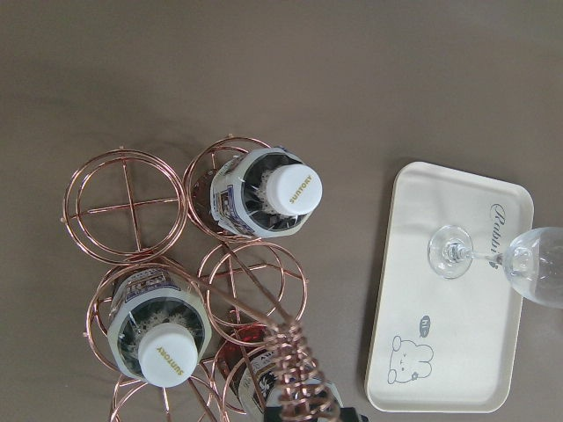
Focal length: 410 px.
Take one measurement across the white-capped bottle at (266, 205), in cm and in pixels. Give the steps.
Actual size ≈ 6.4 cm
Edge pixels: (266, 148), (266, 236)
Size in pixels = 236 − 148 = 88 px
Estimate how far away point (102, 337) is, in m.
0.408
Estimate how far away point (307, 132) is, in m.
0.472
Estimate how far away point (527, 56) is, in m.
0.572
